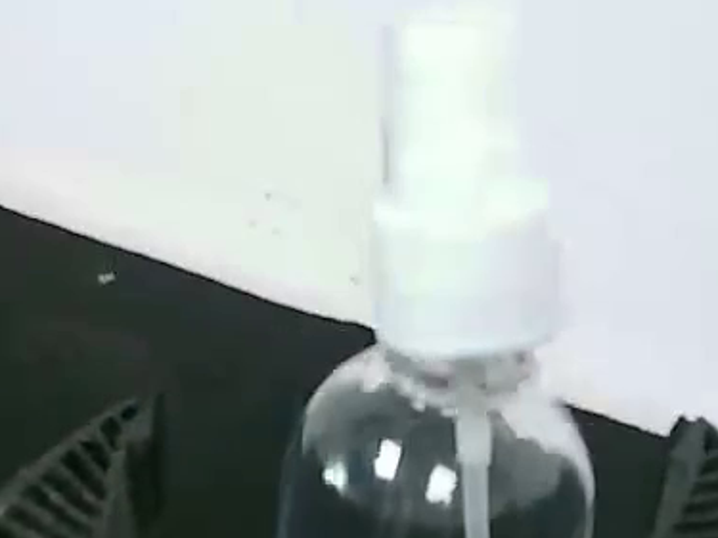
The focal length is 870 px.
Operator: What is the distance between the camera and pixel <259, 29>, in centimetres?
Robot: ~33.0 centimetres
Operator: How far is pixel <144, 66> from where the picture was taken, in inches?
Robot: ~14.0 inches
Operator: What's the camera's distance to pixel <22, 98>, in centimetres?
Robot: ~38.8 centimetres
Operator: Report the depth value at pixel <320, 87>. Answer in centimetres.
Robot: ~32.9 centimetres
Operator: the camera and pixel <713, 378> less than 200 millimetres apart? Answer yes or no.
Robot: No
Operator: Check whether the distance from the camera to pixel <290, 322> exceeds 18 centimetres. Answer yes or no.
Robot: Yes
